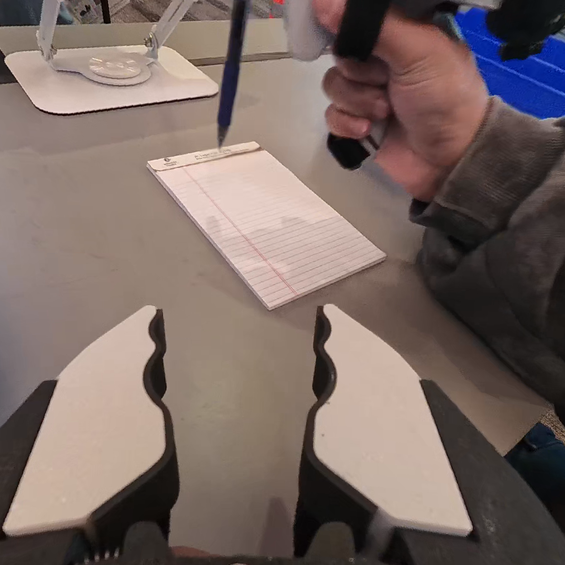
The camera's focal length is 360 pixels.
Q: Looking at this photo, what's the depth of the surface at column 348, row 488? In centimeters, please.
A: approximately 6 cm
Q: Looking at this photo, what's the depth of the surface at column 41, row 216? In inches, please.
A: approximately 11 in
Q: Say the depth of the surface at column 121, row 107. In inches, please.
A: approximately 17 in
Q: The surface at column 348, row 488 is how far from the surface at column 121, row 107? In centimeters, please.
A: approximately 48 cm
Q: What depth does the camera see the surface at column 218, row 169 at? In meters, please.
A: approximately 0.38 m
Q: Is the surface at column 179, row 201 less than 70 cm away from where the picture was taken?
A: yes
